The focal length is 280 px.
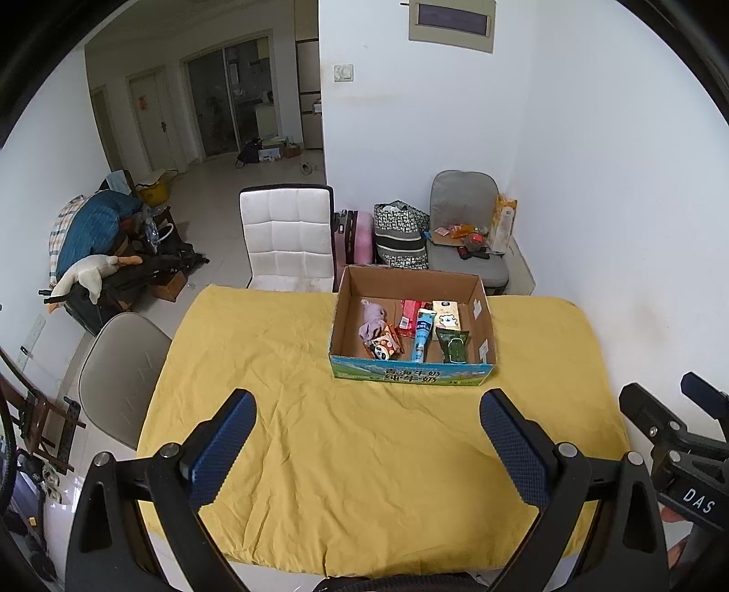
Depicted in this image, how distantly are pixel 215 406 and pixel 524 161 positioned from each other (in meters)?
1.55

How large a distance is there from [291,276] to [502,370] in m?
0.98

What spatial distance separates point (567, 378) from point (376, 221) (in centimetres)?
108.8

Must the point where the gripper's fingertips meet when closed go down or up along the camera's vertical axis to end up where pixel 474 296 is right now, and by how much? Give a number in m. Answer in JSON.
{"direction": "up", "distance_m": 0.069}

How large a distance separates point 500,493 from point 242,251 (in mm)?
2336

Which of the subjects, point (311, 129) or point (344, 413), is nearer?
point (344, 413)

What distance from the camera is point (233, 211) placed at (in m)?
2.59

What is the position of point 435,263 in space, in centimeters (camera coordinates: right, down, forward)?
(33.7, -22.5, 132.8)

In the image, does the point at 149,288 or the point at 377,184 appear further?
the point at 149,288

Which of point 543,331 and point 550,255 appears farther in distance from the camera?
point 550,255

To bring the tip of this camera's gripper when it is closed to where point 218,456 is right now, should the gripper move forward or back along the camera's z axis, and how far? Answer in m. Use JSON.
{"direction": "back", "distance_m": 0.056}

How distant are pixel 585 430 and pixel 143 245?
9.342ft

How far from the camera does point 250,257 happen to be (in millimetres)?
1197

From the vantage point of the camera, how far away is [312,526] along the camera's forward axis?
0.40m

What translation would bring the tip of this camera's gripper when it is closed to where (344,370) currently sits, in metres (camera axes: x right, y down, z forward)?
(-0.046, 0.094, 0.439)

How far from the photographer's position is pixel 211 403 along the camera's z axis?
549 mm

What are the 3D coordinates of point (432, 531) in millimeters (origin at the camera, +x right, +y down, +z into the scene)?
(124, 421, 394)

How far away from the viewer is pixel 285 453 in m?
0.49

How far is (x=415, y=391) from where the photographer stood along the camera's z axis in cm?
58.5

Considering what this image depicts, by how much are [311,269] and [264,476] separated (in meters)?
0.91

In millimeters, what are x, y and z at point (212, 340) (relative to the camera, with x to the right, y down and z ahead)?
(-408, 83, 653)

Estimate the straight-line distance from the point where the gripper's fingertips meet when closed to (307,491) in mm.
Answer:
463

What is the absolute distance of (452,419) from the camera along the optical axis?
54.1 centimetres

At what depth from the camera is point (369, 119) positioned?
3.759ft

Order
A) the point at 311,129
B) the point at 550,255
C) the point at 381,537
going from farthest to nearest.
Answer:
the point at 311,129, the point at 550,255, the point at 381,537

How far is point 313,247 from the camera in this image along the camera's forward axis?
1.14 m

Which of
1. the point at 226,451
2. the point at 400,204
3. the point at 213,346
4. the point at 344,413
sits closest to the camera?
the point at 226,451
